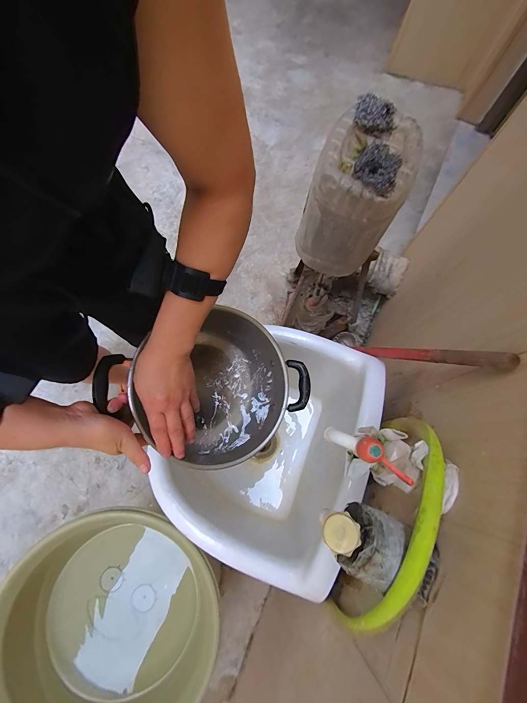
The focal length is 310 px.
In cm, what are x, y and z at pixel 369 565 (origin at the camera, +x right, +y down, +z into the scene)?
(11.2, 22.7, 32.5)

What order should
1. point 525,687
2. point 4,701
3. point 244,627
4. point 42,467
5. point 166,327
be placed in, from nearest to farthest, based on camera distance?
1. point 525,687
2. point 166,327
3. point 4,701
4. point 244,627
5. point 42,467

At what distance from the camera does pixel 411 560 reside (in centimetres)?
31.3

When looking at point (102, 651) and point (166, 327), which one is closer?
point (166, 327)

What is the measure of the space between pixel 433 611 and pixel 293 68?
2160 millimetres

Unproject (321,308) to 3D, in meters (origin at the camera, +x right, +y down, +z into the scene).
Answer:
(0.215, -0.157, 1.131)

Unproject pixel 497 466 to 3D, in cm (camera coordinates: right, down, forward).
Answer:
(24.9, 12.2, 32.6)

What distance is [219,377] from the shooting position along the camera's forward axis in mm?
567

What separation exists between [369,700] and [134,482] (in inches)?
35.20

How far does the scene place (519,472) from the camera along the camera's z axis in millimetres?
297

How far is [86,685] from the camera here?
59.1 centimetres

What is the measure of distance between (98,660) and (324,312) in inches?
42.78

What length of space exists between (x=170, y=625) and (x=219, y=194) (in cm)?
90.1

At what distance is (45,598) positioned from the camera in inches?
23.50

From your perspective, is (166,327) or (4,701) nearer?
(166,327)

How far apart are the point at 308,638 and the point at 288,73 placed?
222.7cm

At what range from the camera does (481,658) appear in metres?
0.252

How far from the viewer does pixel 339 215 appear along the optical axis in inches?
23.35

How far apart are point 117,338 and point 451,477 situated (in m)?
1.177

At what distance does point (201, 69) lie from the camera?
8.63 inches

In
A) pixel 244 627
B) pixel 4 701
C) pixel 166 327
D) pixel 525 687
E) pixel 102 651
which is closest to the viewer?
pixel 525 687

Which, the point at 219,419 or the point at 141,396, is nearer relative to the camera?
the point at 141,396

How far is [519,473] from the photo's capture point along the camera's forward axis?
29.6 cm
